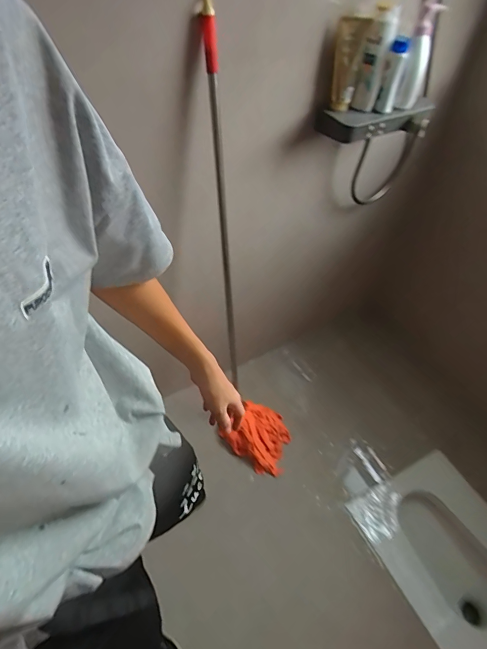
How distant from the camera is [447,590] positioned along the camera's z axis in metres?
1.415

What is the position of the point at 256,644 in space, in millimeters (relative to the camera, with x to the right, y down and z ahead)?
(39, 958, 1150)

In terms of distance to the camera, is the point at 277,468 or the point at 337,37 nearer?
the point at 337,37

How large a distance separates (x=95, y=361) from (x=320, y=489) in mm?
1223

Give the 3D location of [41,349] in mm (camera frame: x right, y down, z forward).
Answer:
(-149, 19, 284)

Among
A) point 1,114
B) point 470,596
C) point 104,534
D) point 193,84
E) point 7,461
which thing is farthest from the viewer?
point 470,596

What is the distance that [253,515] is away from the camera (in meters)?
1.402

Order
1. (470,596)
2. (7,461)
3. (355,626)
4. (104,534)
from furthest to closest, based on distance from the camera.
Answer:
(470,596) → (355,626) → (104,534) → (7,461)

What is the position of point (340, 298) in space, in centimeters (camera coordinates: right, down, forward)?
(57.2, -15.6, 226.0)

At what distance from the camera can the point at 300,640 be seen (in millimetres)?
1160

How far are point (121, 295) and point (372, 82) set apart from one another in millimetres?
870

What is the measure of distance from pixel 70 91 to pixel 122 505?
44.0cm

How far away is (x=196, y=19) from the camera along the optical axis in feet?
2.468

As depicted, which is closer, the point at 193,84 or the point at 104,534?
the point at 104,534

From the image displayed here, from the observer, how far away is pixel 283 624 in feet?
3.909

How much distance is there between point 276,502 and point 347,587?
33.7 centimetres

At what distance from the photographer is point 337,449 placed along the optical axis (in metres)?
1.540

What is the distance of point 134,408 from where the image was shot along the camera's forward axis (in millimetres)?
473

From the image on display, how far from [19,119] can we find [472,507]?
5.689ft

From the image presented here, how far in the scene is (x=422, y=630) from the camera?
114.3 centimetres

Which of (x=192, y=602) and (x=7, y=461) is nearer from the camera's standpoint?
(x=7, y=461)

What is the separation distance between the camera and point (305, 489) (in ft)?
4.707

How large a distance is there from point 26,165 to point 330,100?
970mm
